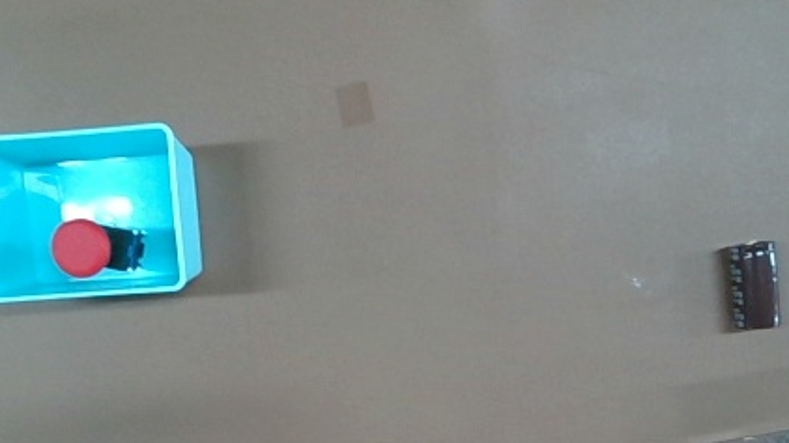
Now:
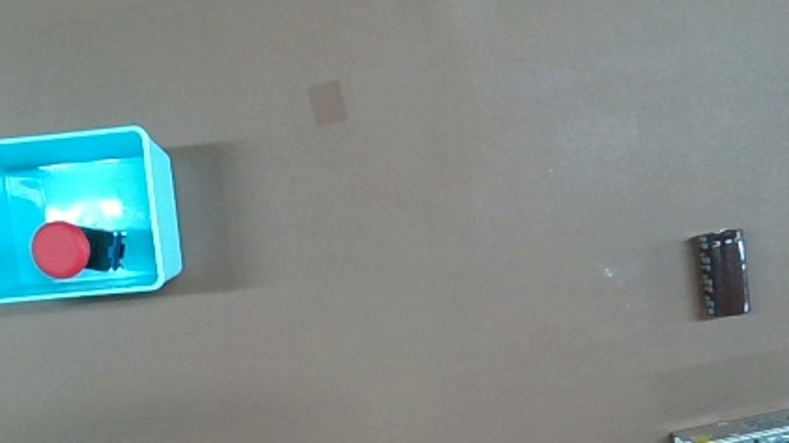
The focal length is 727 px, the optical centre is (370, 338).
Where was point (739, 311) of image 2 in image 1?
[769, 324]
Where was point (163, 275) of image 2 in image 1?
[184, 276]
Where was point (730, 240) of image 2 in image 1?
[761, 252]
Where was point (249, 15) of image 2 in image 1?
[276, 14]
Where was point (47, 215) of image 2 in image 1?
[66, 213]
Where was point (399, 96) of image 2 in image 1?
[427, 98]
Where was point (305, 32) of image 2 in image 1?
[333, 32]
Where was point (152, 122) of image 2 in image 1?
[176, 120]
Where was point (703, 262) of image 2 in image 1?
[734, 274]
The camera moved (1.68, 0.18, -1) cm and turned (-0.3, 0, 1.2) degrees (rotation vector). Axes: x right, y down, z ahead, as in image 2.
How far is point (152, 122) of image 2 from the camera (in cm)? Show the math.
Match in image 1: (176, 120)
Lens distortion: small
With the camera's turn undone = (176, 120) rotated by (0.3, 0, -1.2) degrees = (171, 120)
Shift in x = 171 - 152 = 19 px
Pixels from centre = 171 - 370 = -199 px
Depth = (focal length × move right - pixels from centre × move ahead) / shift = (727 × 1.68 - (-199) × (-1)) / 19 = (1221.36 - 199) / 19 = 1022.36 / 19 = 53.8 cm
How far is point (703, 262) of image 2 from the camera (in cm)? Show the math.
Match in image 1: (734, 274)
Lens distortion: small
With the camera's turn undone = (734, 274) rotated by (0.3, 0, -1.2) degrees = (733, 263)
Shift in x = 733 - 703 = 30 px
Pixels from centre = 733 - 370 = 363 px
Depth = (focal length × move right - pixels from centre × move ahead) / shift = (727 × 1.68 - 363 × (-1)) / 30 = (1221.36 - (-363)) / 30 = 1584.36 / 30 = 52.8 cm
